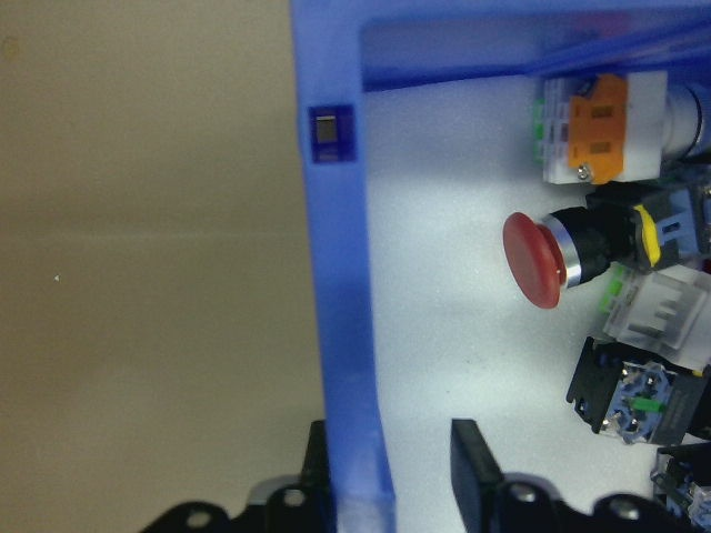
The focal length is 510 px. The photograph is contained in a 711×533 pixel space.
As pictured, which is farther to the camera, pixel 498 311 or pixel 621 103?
pixel 498 311

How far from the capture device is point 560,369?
0.771 ft

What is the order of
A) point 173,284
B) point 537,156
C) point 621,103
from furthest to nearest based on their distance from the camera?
point 173,284 → point 537,156 → point 621,103

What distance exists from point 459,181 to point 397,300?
57mm

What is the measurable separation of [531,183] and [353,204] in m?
0.14

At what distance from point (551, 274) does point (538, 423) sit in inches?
3.81

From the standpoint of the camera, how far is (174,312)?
0.805ft

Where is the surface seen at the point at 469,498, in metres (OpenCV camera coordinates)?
(0.029, 0.061, 0.134)

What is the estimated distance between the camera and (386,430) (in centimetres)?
23.9

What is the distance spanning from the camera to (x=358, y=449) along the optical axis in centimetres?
10.2

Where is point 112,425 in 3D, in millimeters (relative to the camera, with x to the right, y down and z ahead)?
(-125, 81, 260)

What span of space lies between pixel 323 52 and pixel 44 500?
29.5 cm

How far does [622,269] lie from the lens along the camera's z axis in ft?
0.69

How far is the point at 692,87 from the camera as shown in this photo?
0.592ft

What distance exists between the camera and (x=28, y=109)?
219 mm

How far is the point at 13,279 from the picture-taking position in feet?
0.78

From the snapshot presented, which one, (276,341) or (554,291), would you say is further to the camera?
(276,341)

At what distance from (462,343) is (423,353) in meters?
0.02

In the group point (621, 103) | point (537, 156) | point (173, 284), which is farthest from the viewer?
point (173, 284)

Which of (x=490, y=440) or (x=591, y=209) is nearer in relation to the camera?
(x=591, y=209)

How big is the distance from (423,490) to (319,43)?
22.8 centimetres

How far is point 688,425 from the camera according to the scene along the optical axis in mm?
206

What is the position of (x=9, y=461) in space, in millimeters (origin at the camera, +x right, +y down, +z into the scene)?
(-180, 101, 262)
